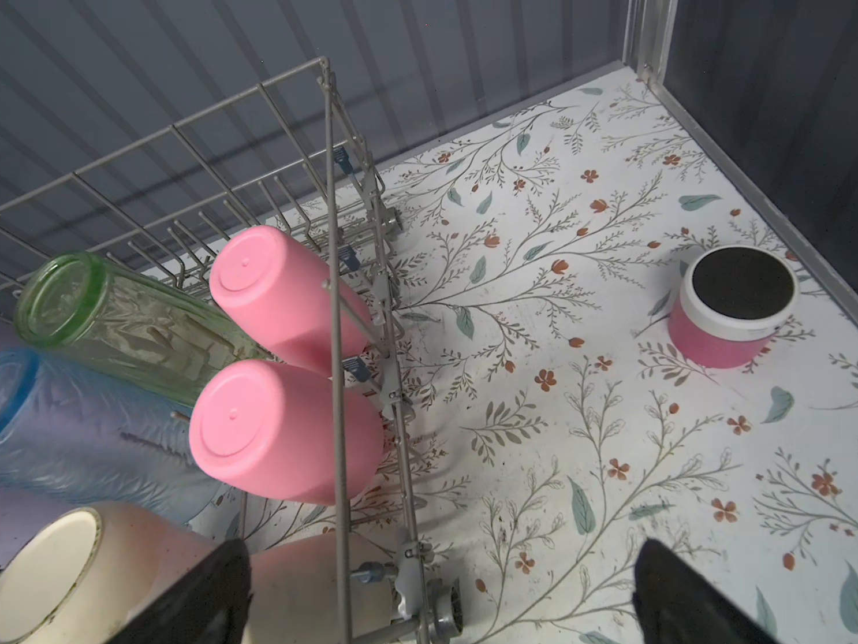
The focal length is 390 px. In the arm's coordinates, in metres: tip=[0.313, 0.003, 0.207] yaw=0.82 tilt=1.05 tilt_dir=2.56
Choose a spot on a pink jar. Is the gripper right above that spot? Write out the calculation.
Pink jar: at (730, 312)
Going straight down, the gripper lands at: (522, 581)
Gap right in the picture: about 0.150 m
Gap up in the picture: about 0.130 m
Picture right, in the arm's axes = (cos(yaw), sin(yaw)) = (cos(0.82), sin(0.82)) = (0.682, 0.731)
Picture up, in the arm's axes = (-sin(yaw), cos(yaw)) = (-0.731, 0.682)
Move = gap right * picture right + gap up * picture up = 0.150 * (0.682, 0.731) + 0.130 * (-0.731, 0.682) = (0.007, 0.198) m
Target = tip + move = (0.313, 0.003) + (0.007, 0.198) = (0.320, 0.201) m
Distance to move = sqrt(0.007^2 + 0.198^2) = 0.198 m
Lined up (within 0.02 m)? 0.198 >= 0.02, so no
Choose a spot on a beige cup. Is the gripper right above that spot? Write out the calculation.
Beige cup: at (293, 599)
Going straight down, the gripper lands at: (522, 581)
Gap right in the picture: about -0.089 m
Gap up in the picture: about -0.008 m
Picture right, in the arm's axes = (cos(yaw), sin(yaw)) = (cos(0.82), sin(0.82)) = (0.682, 0.731)
Picture up, in the arm's axes = (-sin(yaw), cos(yaw)) = (-0.731, 0.682)
Move = gap right * picture right + gap up * picture up = -0.089 * (0.682, 0.731) + (-0.008) * (-0.731, 0.682) = (-0.055, -0.071) m
Target = tip + move = (0.313, 0.003) + (-0.055, -0.071) = (0.258, -0.068) m
Distance to move = sqrt((-0.055)^2 + (-0.071)^2) = 0.090 m
Lined up (within 0.02 m)? 0.090 >= 0.02, so no
